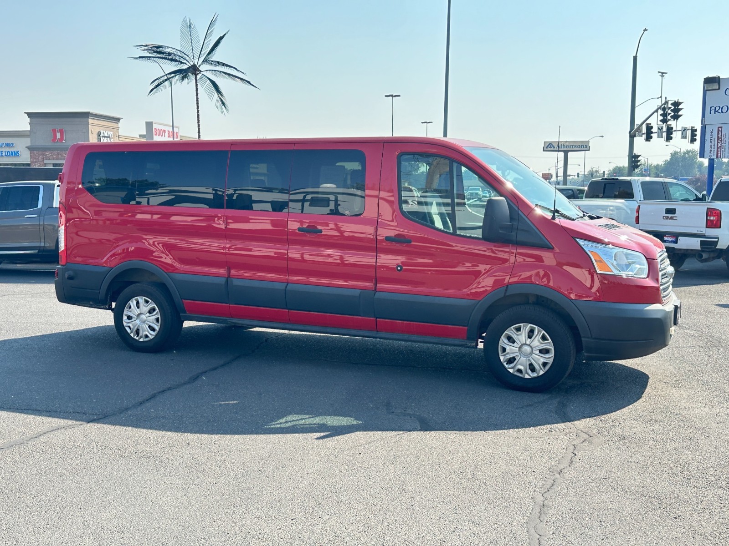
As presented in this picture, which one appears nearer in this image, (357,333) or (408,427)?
(408,427)

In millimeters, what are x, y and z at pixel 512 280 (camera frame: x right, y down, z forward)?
(1222, 66, 5715)

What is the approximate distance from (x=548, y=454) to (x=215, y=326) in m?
5.26

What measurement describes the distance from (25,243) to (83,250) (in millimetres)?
6801

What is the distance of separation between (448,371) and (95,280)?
3.80 meters

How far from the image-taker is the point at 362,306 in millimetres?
6219

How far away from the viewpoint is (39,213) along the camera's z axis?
13.2 metres

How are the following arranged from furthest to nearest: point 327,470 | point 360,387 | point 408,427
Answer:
point 360,387 → point 408,427 → point 327,470

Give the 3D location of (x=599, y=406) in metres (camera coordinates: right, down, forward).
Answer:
(1.85, 1.06, 5.47)

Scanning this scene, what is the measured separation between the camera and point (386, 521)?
3.55 metres

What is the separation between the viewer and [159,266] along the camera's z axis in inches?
277

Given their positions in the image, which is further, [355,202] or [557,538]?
[355,202]

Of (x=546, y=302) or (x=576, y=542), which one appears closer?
(x=576, y=542)

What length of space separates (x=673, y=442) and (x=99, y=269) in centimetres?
563

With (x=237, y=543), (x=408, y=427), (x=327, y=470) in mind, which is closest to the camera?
(x=237, y=543)

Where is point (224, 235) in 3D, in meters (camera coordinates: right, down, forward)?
(-1.36, -0.37, 6.72)

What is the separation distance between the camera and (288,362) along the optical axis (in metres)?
6.80

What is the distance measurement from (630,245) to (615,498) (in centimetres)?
248

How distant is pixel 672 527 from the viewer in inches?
138

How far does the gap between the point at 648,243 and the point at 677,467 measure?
2.25 m

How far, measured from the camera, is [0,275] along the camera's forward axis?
14.0 m

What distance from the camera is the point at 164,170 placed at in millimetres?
7027

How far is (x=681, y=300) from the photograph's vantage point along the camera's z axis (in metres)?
10.8
